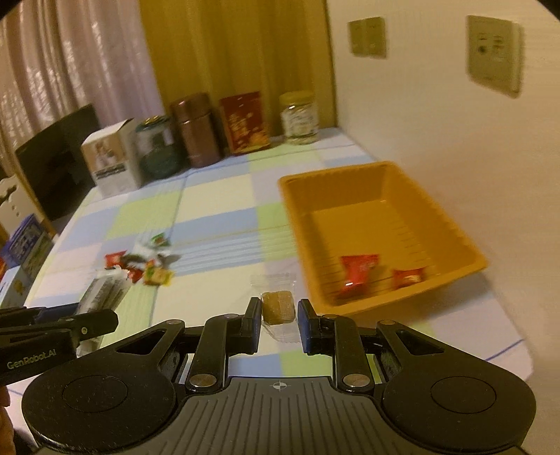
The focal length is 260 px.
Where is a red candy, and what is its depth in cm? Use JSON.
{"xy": [356, 266], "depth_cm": 30.9}
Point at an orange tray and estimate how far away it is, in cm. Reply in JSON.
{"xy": [364, 209], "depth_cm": 43.8}
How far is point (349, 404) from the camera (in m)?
0.049
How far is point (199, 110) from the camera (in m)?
0.587
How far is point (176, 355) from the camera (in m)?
0.076
